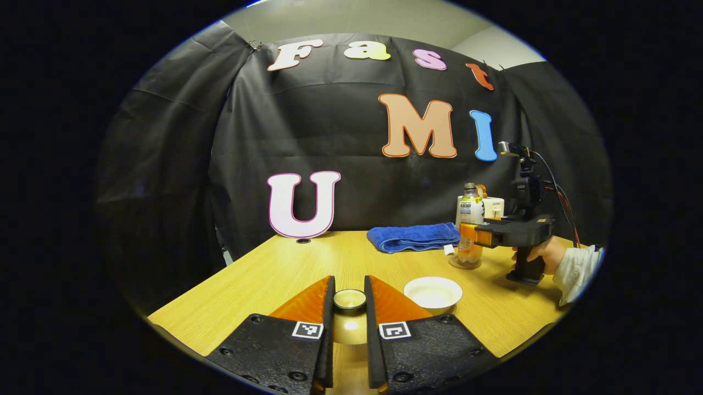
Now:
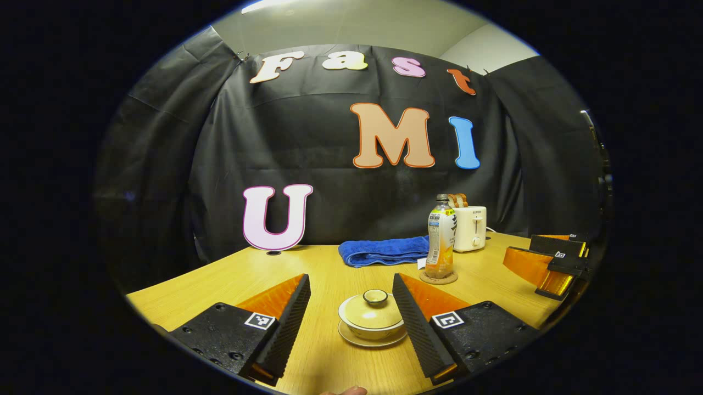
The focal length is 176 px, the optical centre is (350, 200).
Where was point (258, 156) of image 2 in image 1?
[283, 143]
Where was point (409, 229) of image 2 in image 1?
[430, 216]
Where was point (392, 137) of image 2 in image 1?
[419, 128]
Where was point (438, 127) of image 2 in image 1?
[459, 119]
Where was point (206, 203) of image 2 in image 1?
[230, 193]
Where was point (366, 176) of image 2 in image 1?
[393, 165]
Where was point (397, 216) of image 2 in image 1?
[421, 205]
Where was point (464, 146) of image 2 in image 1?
[484, 139]
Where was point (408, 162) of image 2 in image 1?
[433, 152]
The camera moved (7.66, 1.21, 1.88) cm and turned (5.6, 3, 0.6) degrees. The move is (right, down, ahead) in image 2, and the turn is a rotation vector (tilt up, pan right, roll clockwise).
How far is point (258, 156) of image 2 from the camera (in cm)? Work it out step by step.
Match in image 1: (283, 143)
Lens distortion: too large to triangulate
Depth ≈ 70.4 cm
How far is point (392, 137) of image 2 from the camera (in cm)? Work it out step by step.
Match in image 1: (419, 128)
Lens distortion: too large to triangulate
Depth ≈ 69.0 cm
